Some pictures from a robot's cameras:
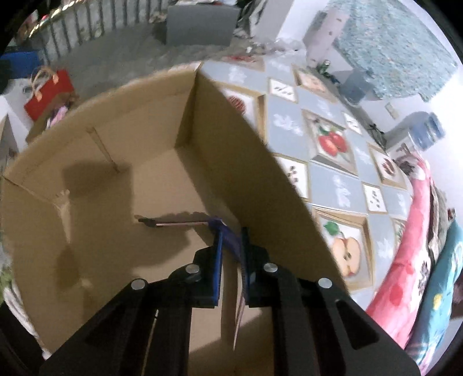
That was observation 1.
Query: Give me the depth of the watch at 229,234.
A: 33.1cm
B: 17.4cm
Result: B
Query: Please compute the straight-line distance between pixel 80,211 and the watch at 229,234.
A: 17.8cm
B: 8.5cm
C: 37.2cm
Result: A
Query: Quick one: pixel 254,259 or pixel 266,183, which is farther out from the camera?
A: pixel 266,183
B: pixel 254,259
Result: A
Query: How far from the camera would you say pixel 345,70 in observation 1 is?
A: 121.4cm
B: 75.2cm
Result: A
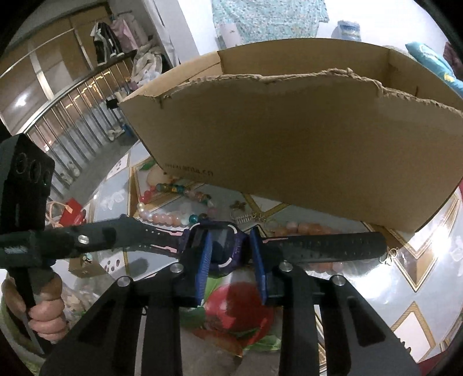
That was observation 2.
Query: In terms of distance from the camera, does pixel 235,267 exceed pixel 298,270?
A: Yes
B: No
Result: A
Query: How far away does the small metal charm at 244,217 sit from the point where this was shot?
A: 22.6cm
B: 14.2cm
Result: B
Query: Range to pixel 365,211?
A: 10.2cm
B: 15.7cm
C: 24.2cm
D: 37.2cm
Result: A
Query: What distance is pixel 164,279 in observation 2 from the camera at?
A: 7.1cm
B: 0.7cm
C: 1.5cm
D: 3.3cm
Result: A
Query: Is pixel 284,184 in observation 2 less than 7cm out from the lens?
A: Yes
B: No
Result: B
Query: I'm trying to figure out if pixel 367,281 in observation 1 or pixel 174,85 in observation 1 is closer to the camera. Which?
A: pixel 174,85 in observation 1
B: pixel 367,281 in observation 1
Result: A
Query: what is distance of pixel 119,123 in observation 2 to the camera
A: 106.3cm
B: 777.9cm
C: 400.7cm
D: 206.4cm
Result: D
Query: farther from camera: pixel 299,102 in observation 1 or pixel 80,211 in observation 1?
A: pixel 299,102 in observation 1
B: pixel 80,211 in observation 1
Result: A
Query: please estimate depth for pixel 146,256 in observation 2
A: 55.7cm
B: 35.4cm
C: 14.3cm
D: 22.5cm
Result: C
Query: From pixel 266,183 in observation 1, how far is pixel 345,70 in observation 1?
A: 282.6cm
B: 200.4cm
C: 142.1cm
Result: B
